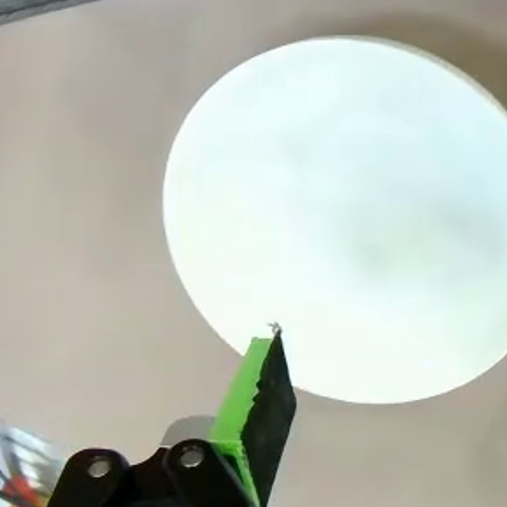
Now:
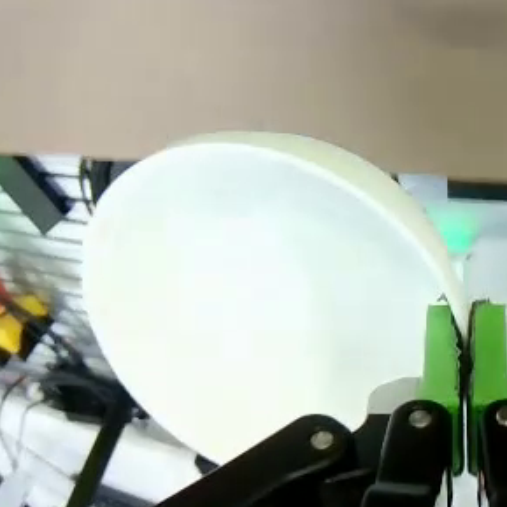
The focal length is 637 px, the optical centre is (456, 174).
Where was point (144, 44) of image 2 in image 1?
[451, 478]
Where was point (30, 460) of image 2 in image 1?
out of view
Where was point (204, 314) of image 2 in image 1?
out of view
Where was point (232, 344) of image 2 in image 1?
out of view
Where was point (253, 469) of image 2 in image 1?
on the gripper
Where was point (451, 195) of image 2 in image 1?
out of view
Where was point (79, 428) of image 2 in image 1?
out of view
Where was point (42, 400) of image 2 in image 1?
out of view
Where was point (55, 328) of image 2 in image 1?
out of view
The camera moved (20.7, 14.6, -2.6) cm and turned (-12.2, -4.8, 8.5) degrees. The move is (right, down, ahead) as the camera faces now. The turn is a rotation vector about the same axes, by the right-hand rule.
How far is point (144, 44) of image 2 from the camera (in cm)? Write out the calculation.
Match in image 1: (451, 478)
Lens distortion: too large to triangulate
Depth ≈ 31.4 cm
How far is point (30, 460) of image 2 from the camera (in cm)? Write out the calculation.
Match in image 1: out of view, so can't triangulate
Depth ≈ 88.1 cm
